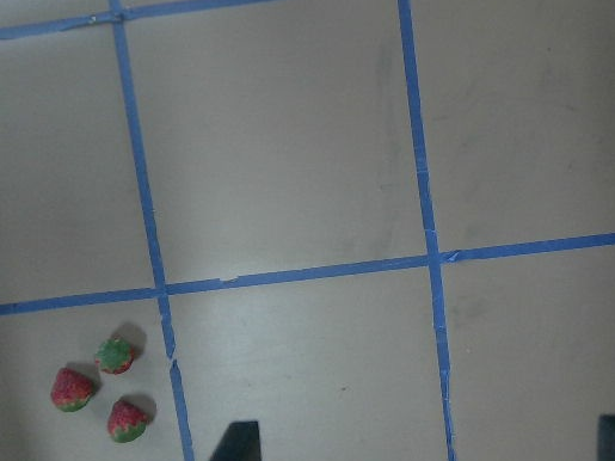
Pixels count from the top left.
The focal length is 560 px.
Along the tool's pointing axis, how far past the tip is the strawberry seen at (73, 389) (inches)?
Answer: 12.5
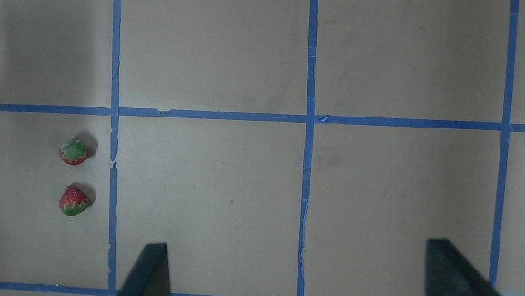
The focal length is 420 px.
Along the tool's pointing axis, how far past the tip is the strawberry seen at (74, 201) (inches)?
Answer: 13.6
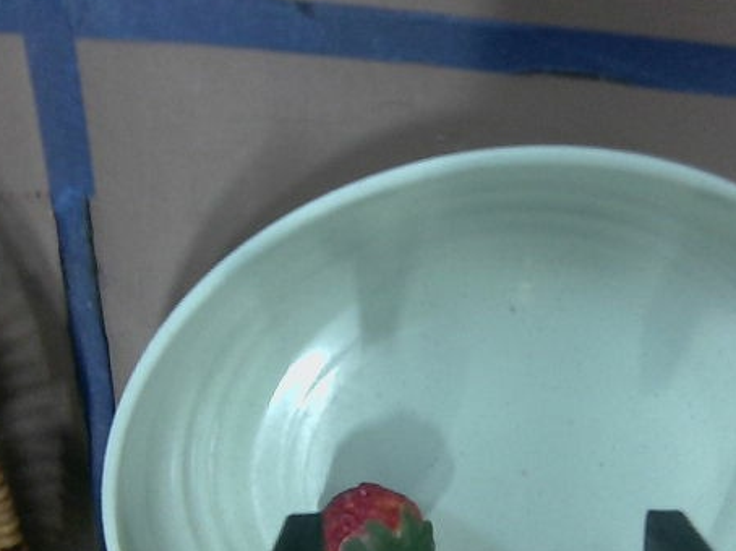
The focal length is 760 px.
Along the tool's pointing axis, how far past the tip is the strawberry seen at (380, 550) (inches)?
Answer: 1.0
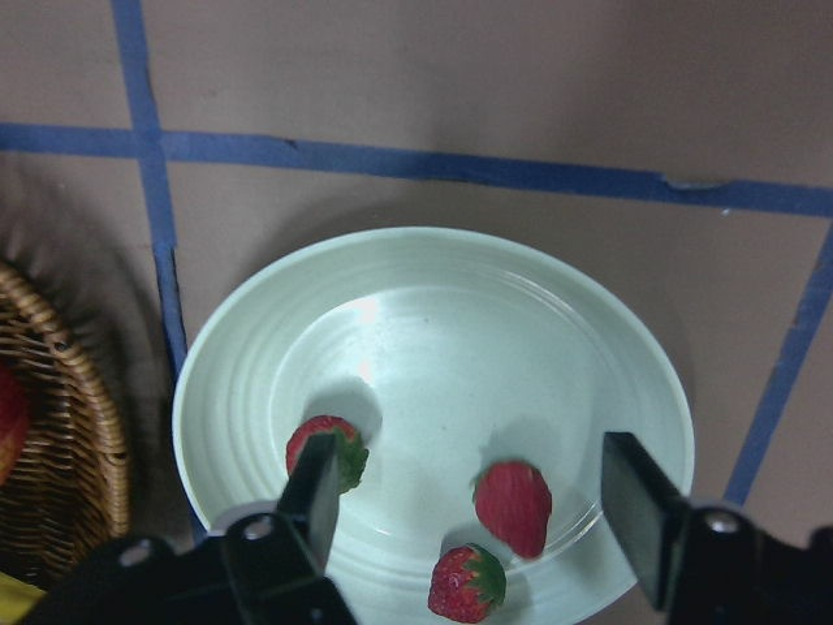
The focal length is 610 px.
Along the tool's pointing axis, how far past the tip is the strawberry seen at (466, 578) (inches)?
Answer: 3.1
